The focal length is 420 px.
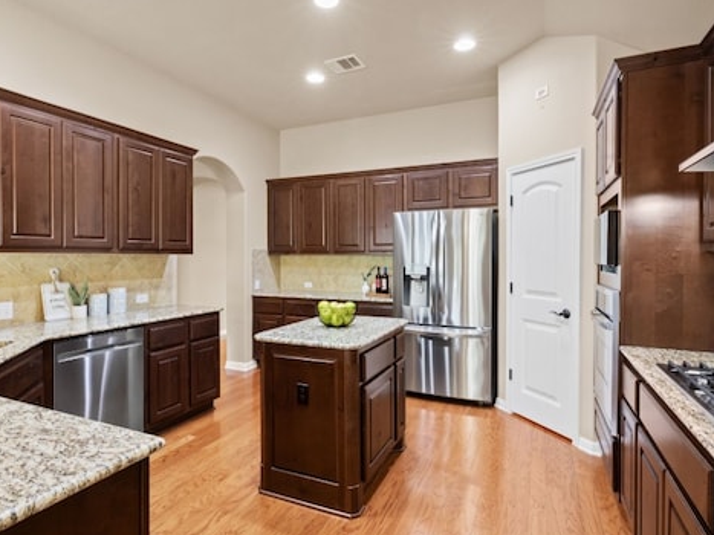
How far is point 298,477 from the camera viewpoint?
2.37m

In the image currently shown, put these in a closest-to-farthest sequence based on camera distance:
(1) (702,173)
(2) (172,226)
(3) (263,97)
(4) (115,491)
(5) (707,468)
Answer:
(4) (115,491)
(5) (707,468)
(1) (702,173)
(2) (172,226)
(3) (263,97)

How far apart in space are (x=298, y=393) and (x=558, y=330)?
2.10 metres

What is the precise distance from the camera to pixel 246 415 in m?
3.70

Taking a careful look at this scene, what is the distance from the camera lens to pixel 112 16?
3038mm

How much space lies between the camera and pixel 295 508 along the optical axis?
2329 millimetres

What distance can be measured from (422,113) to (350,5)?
224 cm

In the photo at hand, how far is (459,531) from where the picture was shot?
2139 mm

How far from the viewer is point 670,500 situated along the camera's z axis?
144cm

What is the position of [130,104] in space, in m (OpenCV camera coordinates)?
(-1.96, -1.41, 3.65)

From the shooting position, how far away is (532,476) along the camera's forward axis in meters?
2.69

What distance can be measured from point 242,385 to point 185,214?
192 centimetres

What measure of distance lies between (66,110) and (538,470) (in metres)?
3.92

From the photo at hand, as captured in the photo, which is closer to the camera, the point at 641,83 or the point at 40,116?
the point at 641,83

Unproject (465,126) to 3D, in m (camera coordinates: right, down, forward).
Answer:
(1.22, -1.60, 4.83)

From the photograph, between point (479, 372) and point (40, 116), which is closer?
point (40, 116)

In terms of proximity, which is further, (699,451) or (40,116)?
(40,116)

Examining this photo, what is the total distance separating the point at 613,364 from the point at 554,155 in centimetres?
167

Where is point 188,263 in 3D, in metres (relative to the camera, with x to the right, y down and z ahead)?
(-2.70, -0.06, 6.75)

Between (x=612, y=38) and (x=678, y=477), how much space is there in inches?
118

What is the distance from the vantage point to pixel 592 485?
8.46 ft

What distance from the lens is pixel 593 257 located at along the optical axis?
304cm

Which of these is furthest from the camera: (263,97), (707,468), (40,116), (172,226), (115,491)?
(263,97)
